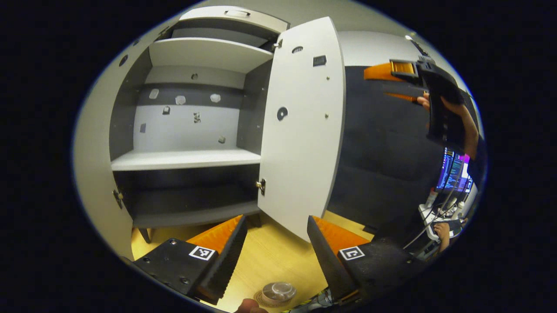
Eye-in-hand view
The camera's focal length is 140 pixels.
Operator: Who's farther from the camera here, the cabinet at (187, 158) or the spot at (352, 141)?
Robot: spot at (352, 141)
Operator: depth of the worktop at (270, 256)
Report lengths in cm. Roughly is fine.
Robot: 33
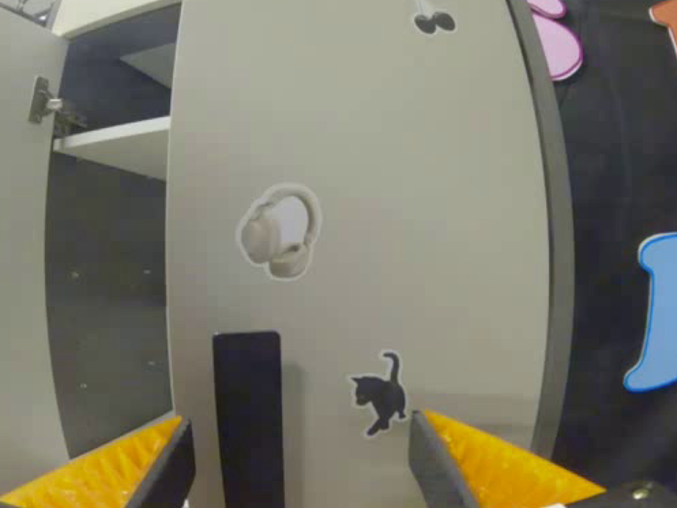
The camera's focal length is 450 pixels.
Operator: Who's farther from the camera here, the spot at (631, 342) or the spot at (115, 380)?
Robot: spot at (631, 342)
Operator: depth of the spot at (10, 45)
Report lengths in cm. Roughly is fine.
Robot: 32
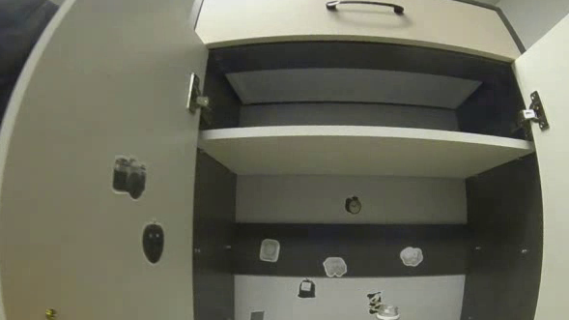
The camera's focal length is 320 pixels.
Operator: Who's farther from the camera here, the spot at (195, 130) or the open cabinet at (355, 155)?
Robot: open cabinet at (355, 155)
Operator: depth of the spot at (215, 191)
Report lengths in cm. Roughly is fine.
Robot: 46
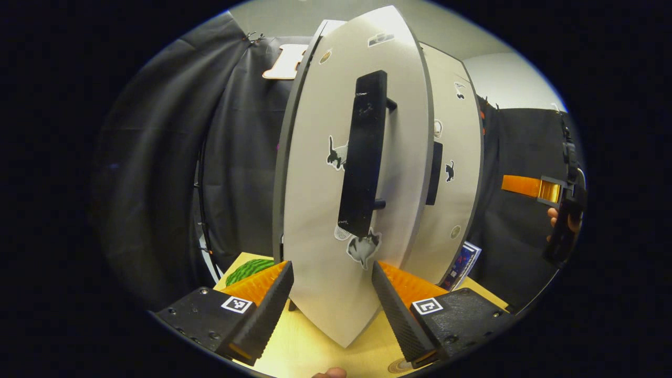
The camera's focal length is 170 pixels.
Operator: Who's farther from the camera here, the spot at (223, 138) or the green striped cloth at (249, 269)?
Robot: spot at (223, 138)
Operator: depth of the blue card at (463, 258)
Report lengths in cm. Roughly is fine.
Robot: 42
